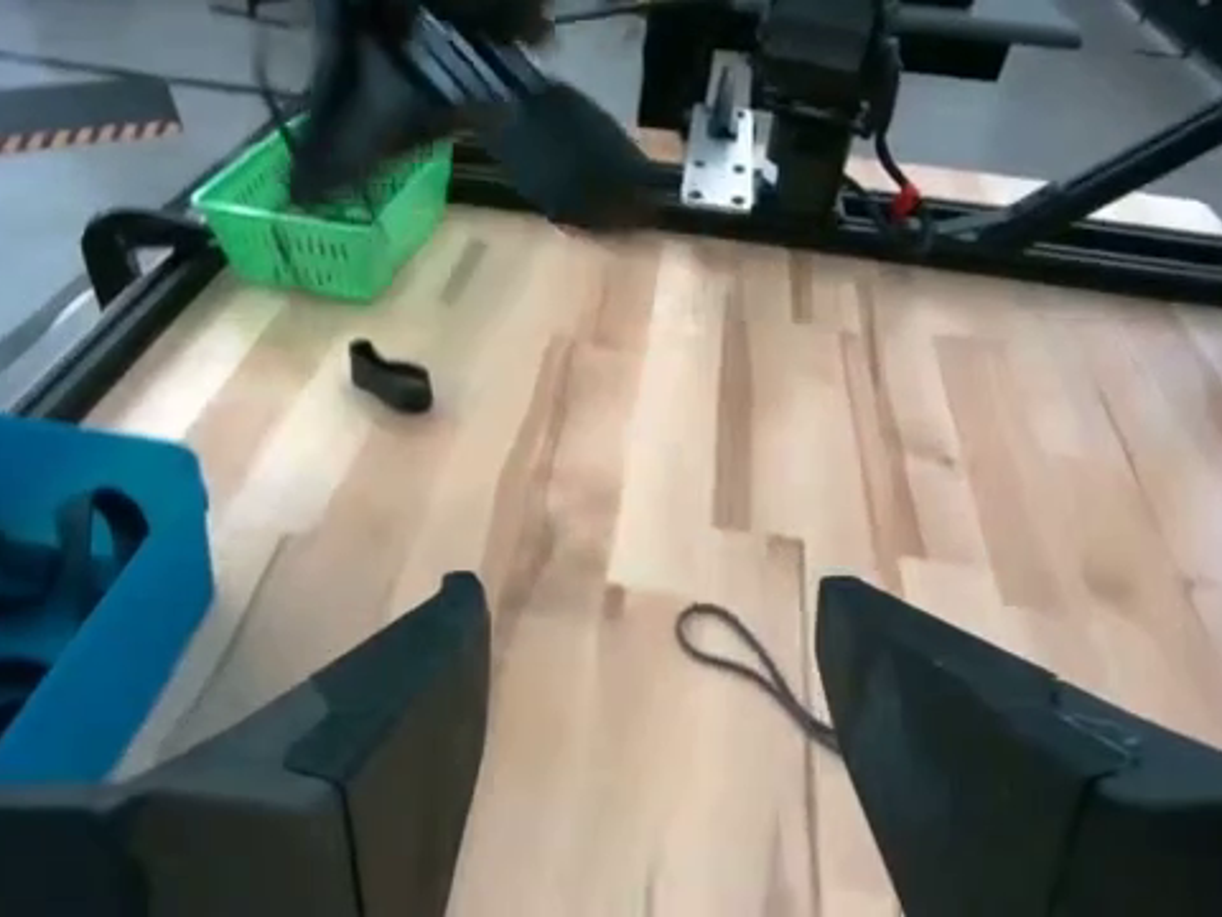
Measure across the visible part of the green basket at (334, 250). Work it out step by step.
Physical size: about 14.5 cm
Opposite edges: (196, 210), (435, 224)
Size in the image = sqrt((435 - 196)^2 + (224 - 210)^2) = 239 px
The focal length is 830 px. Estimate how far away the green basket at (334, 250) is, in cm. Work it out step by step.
Distance = focal length * physical size / size in the image = 830 * 14.5 / 239 = 50.4 cm
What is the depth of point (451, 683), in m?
0.083
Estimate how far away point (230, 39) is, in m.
3.250
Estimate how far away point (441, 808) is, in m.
0.082
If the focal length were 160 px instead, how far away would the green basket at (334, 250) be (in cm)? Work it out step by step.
Distance = focal length * physical size / size in the image = 160 * 14.5 / 239 = 9.7 cm
